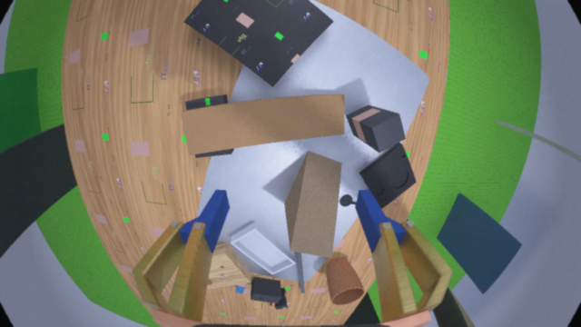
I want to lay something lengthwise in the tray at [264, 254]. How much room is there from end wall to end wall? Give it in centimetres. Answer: 12.8
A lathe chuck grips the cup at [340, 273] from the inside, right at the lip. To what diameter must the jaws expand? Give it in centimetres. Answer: 7.4
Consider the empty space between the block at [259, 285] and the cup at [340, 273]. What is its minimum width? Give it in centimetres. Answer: 11.6
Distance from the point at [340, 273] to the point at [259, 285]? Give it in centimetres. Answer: 20.2
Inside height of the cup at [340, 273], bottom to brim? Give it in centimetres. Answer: 9.5
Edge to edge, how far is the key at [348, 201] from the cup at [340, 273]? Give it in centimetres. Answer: 14.9
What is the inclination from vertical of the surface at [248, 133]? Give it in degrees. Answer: 82
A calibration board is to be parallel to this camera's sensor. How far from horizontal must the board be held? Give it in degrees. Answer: 23
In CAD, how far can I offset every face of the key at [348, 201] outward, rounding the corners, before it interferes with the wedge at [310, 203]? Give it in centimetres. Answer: 3.3
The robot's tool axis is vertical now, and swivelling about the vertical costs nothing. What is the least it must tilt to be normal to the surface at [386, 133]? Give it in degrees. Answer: 0
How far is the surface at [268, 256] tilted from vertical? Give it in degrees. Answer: 89
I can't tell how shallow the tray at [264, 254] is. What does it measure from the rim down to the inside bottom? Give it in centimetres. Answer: 1.6
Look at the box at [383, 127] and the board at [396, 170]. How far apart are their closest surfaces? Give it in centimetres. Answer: 6.3
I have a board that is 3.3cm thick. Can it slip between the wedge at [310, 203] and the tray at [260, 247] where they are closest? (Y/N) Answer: Y
